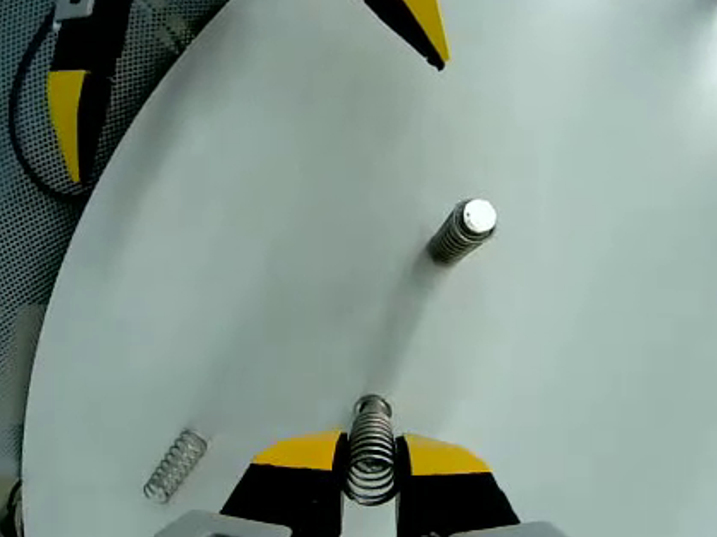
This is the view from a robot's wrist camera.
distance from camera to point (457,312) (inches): 7
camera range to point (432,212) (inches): 7
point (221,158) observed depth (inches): 7
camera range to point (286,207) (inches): 7
